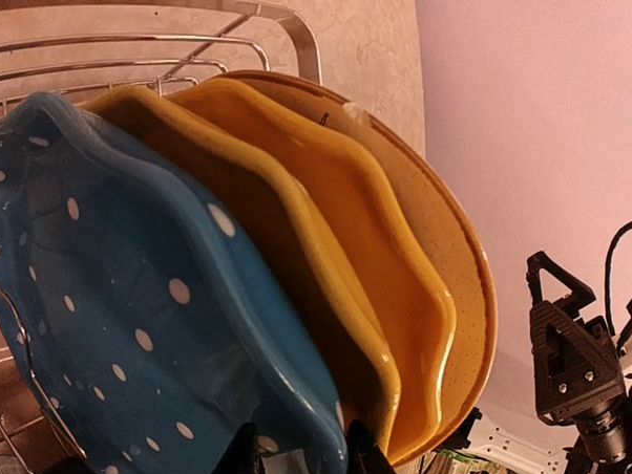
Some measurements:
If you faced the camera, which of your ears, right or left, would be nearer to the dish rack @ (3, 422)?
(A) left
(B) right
(B) right
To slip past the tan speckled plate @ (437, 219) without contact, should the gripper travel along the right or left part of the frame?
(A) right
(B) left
(B) left
